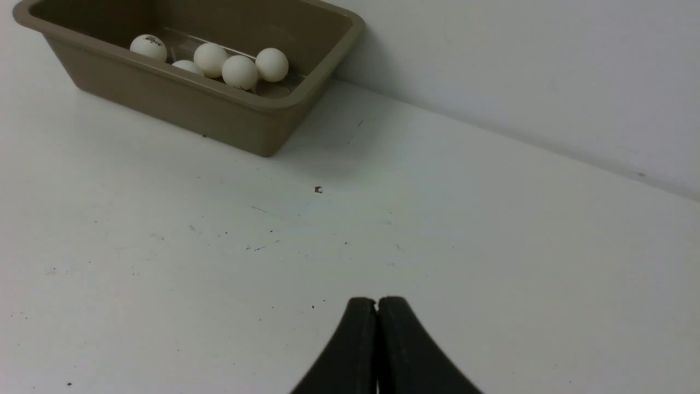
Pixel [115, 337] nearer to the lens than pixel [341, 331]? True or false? False.
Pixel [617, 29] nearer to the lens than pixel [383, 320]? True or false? False.
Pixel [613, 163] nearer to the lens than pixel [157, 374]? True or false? False.
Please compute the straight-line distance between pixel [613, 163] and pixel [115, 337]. ~570 mm.
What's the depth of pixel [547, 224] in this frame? ~528 mm.
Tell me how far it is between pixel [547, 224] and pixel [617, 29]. ~214 mm.
